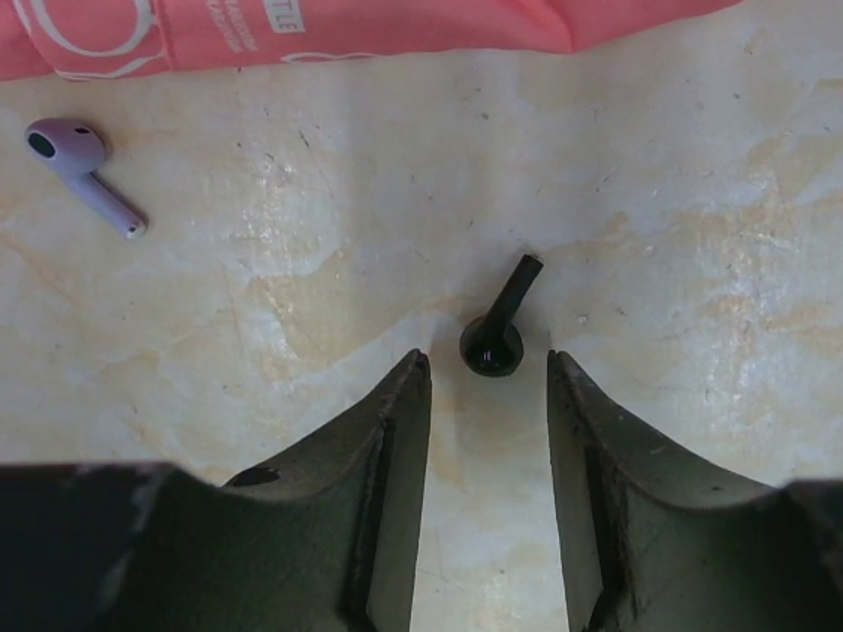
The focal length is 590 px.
Input: Gripper needs to go left or right to reach the pink bag at (97, 6)?
[1] left
[2] right
Output: [1]
Input: What distance is the pale purple earbud at (68, 145) from the camera at?
[1] 0.136 metres
[2] 0.088 metres
[3] 0.210 metres
Output: [1]
Input: State the lateral offset of the pale purple earbud at (68, 145) with respect to the gripper tips.
[1] right by 0.100 metres
[2] left by 0.100 metres
Output: [2]
